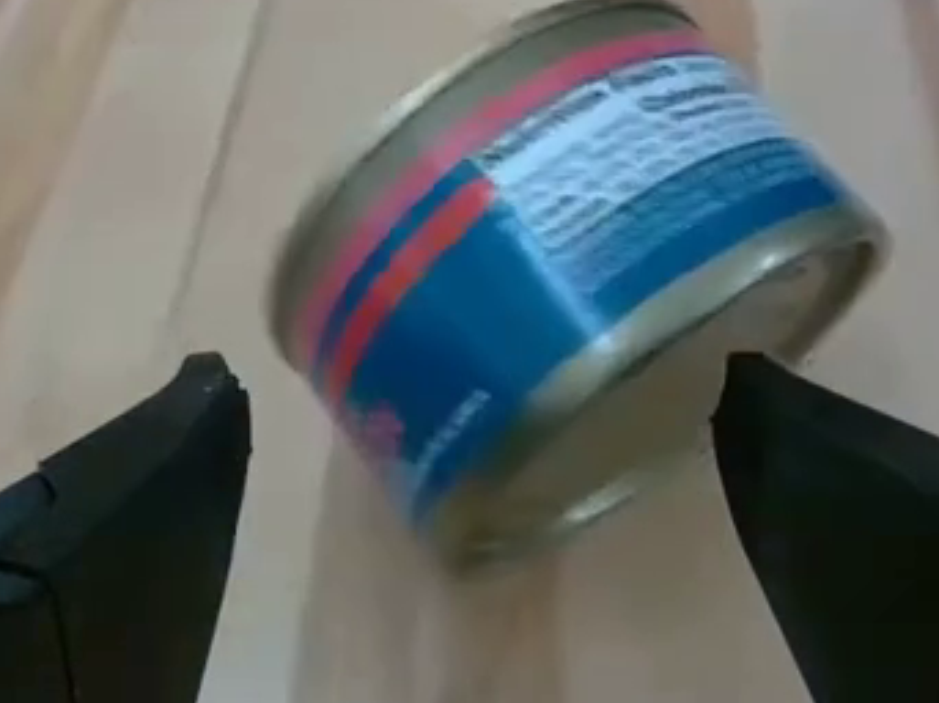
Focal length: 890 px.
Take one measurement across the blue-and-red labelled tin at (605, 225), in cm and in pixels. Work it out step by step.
True size ~ 7.3 cm
Endpoints: (358, 446), (753, 93)
Size in the image = sqrt((753 - 358)**2 + (446 - 93)**2) = 530 px
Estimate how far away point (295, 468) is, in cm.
17.7
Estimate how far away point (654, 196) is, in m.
0.106
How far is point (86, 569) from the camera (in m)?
0.063
